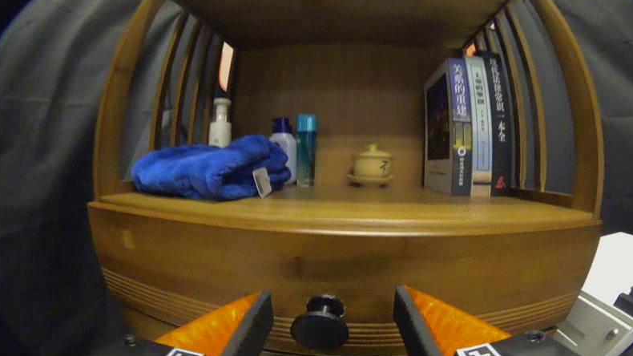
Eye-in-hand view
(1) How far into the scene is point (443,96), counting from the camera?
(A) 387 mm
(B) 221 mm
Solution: A
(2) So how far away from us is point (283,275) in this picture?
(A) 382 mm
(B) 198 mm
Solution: B
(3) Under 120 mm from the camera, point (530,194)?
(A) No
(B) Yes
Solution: A
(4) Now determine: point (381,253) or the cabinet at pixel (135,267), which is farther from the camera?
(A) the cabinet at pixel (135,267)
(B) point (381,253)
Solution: A
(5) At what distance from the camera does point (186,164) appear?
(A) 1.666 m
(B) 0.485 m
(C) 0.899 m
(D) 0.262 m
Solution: D
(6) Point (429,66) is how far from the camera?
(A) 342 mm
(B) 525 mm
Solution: B
